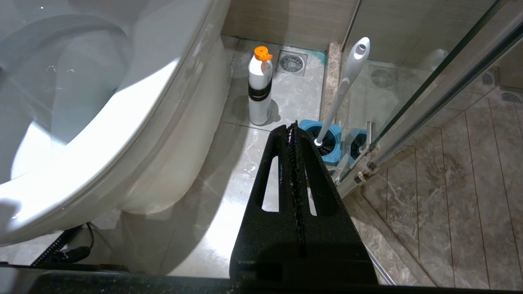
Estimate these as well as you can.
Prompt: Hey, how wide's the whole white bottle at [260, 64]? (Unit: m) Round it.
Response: 0.05 metres

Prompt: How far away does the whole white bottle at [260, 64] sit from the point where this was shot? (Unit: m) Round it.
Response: 0.57 metres

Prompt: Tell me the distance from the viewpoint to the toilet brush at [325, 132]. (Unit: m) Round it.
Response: 0.55 metres

